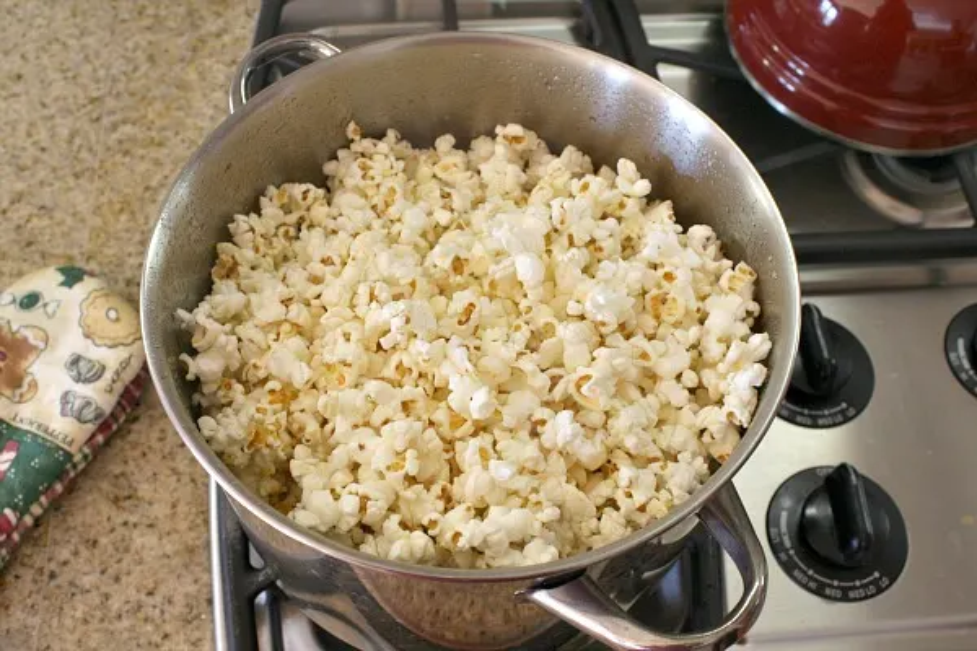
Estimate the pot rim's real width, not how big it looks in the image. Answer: approximately 10.0 inches
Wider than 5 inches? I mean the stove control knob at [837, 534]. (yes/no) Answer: no
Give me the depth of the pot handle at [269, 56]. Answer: approximately 28.0 inches
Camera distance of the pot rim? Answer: approximately 21.1 inches
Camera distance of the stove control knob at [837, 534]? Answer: approximately 25.6 inches
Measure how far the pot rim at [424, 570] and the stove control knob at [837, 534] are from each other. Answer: approximately 8.2 inches
